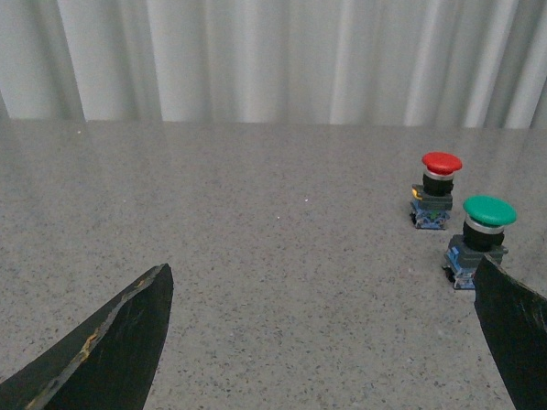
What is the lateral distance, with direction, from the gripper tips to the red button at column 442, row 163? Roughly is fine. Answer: right 6 in
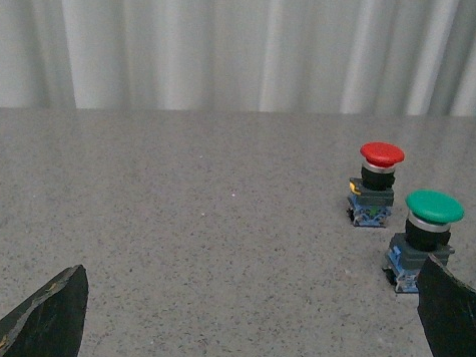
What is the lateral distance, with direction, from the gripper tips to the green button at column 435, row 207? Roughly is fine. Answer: right 6 in
